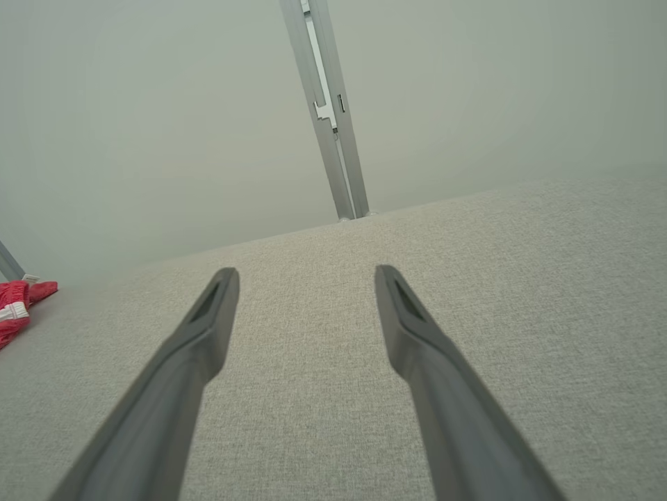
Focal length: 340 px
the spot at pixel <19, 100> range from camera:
67.9 centimeters.
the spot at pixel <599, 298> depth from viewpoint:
26.8 centimeters.
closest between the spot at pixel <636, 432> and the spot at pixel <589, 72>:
The spot at pixel <636, 432>.
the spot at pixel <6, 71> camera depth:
64.9 centimeters.
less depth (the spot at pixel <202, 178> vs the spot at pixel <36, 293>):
The spot at pixel <36, 293>.
